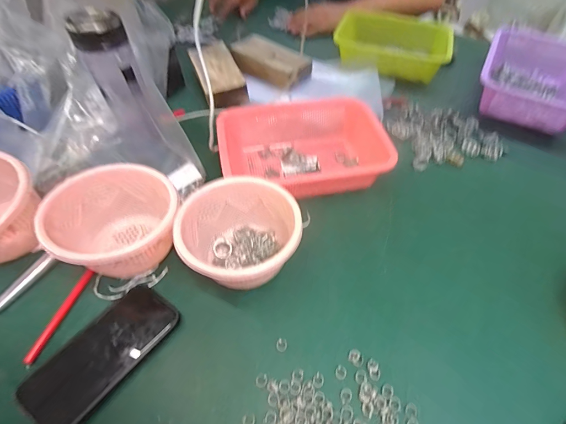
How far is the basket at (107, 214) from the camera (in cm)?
40.5
